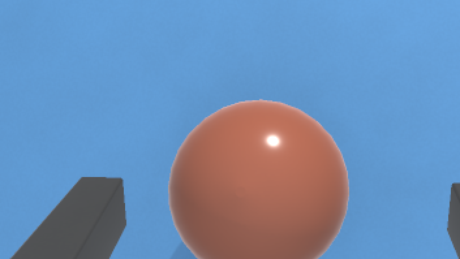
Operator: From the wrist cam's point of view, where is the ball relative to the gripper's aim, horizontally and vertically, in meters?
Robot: Left 0.006 meters, then up 0.003 meters
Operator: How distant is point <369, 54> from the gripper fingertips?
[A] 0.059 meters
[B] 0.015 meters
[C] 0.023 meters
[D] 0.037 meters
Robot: [A] 0.059 meters
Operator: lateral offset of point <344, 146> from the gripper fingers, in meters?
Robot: Right 0.015 meters
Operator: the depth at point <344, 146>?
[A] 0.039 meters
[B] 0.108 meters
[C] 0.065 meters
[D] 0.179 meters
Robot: [D] 0.179 meters
